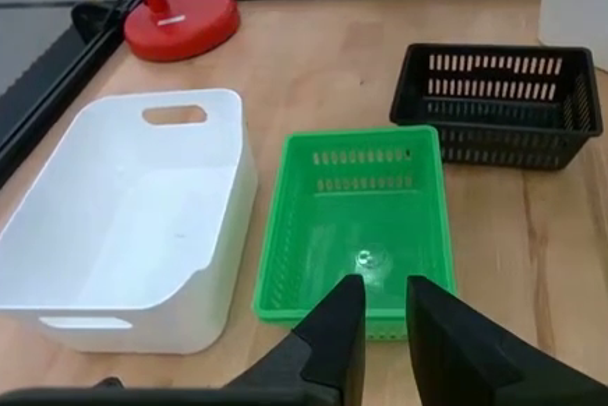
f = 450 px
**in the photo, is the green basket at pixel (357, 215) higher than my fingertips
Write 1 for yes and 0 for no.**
1.

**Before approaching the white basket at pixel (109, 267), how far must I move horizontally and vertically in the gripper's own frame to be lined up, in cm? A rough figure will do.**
Left: 20 cm, down: 10 cm.

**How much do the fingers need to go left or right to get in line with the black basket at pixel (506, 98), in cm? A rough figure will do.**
Right: 15 cm.

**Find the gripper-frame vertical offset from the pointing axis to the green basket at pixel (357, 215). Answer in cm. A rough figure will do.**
Down: 7 cm.

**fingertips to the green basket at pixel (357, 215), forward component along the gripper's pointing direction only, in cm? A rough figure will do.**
About 25 cm.

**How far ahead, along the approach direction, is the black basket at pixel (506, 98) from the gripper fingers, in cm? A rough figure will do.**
About 35 cm.

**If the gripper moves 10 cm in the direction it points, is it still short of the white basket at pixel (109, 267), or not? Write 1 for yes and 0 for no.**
1

